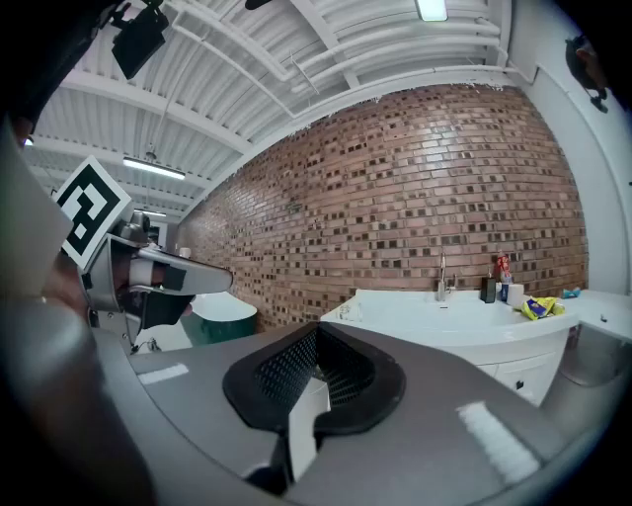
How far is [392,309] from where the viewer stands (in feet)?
2.25

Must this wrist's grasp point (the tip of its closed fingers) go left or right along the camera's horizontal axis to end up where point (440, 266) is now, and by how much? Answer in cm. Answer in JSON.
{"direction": "right", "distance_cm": 66.9}

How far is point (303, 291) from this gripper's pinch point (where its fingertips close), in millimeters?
1134

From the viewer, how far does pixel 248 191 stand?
5.840 feet

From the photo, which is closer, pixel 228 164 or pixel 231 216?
pixel 231 216

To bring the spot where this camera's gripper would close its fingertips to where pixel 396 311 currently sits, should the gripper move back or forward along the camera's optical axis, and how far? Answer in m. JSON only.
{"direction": "forward", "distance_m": 0.557}

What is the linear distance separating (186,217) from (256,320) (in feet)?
15.14

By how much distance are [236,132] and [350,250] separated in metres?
2.48

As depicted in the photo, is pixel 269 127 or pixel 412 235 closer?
pixel 412 235

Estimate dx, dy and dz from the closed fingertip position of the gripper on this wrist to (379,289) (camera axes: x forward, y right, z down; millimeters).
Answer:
(788, 403, 201)

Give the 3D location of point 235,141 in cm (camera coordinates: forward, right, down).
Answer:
(183.3, -127.5, -166.8)

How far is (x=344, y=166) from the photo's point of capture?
3.574 ft

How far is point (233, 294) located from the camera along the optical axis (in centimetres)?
176.8

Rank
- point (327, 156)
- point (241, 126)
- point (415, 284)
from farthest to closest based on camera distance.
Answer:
point (241, 126) > point (327, 156) > point (415, 284)

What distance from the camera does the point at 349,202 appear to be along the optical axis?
3.438 ft

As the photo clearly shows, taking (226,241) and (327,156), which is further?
(226,241)

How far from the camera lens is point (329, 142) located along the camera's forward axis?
118.5 cm

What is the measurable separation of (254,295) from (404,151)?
1906 mm

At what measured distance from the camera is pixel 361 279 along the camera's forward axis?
0.96 m

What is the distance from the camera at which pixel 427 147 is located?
0.76 meters

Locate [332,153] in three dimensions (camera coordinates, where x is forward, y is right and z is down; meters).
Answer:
(1.157, 0.125, -0.831)

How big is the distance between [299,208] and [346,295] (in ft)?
2.71

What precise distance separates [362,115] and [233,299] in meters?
2.42

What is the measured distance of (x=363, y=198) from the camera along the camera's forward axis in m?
0.99

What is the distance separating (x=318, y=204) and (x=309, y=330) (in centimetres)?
117.5

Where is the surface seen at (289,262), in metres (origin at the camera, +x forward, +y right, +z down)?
(1.293, -0.248, 0.114)

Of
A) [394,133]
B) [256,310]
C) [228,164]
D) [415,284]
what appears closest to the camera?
[415,284]
